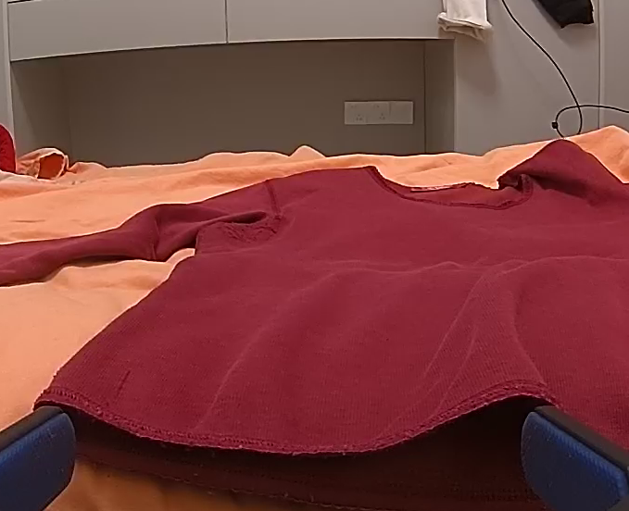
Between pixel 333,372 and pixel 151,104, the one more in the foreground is pixel 333,372.
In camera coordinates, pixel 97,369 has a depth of 26.8 cm.
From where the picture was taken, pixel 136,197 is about 72.5 cm away.
